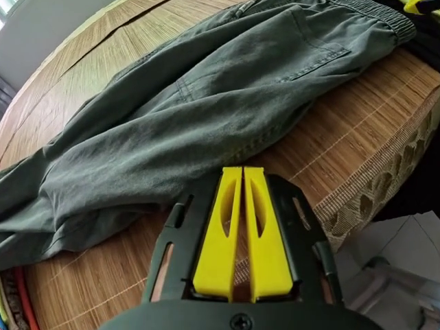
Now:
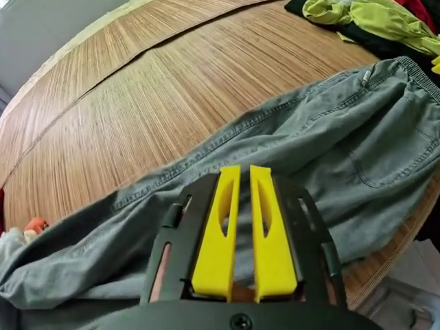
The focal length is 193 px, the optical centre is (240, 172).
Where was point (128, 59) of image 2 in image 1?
[102, 38]
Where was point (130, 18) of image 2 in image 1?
[116, 9]
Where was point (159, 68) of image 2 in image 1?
[123, 42]
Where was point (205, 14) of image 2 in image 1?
out of view
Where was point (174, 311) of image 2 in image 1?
on the gripper
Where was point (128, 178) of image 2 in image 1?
hidden
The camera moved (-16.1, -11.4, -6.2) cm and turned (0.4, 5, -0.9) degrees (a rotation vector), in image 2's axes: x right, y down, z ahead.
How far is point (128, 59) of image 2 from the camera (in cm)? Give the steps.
In image 1: (102, 38)
Lens distortion: too large to triangulate
Estimated depth ≈ 52.0 cm
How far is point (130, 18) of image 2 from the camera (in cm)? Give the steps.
In image 1: (116, 9)
Lens distortion: too large to triangulate
Estimated depth ≈ 72.0 cm
